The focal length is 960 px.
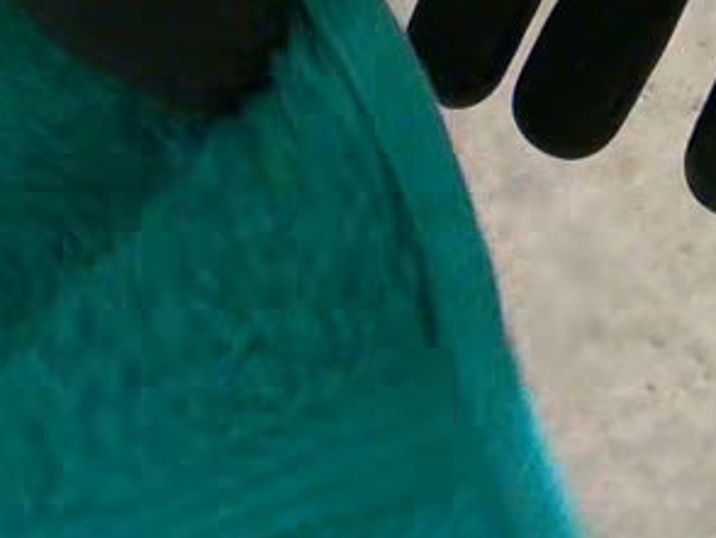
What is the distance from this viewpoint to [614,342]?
598 mm

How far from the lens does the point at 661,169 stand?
585 millimetres

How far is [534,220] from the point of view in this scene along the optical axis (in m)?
0.610

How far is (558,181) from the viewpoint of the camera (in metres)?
0.605

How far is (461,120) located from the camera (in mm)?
621

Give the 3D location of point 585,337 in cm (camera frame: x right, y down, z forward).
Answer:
(14.4, 4.3, 60.3)

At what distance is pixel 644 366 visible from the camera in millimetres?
593

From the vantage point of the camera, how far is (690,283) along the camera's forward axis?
22.92 inches

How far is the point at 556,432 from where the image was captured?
61.2cm

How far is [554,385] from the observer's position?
0.611 metres

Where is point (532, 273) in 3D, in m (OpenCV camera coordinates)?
(0.112, 0.003, 0.612)
